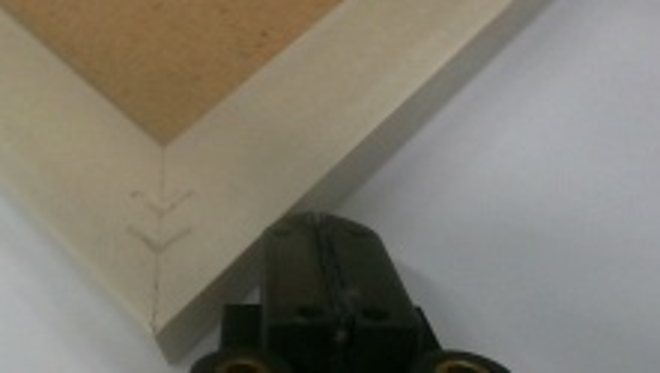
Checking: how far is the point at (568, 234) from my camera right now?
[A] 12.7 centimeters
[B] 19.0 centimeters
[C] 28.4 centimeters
[A] 12.7 centimeters
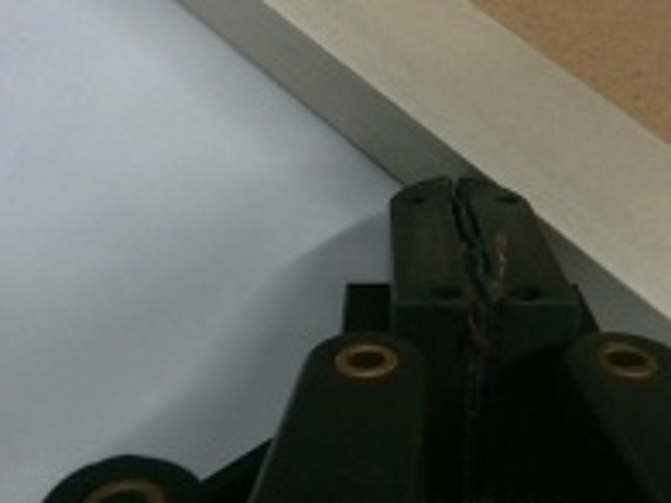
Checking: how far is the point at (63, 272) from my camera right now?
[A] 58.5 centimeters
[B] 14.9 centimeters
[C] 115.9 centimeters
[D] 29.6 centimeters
[B] 14.9 centimeters
